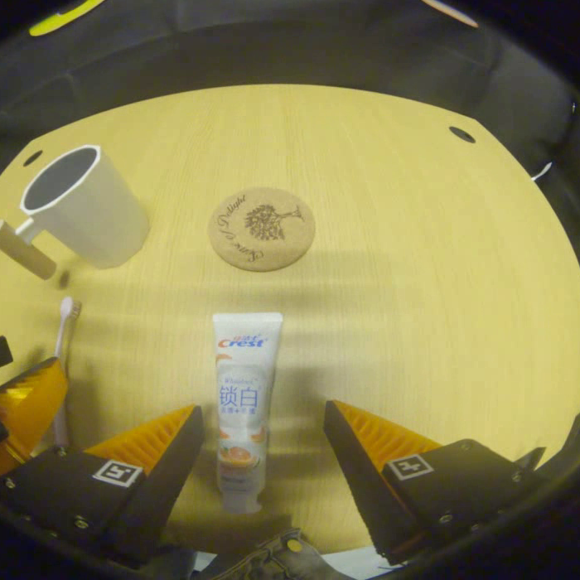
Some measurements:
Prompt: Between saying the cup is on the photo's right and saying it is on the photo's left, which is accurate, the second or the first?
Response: The second

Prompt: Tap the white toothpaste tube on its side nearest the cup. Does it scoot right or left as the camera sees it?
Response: Right

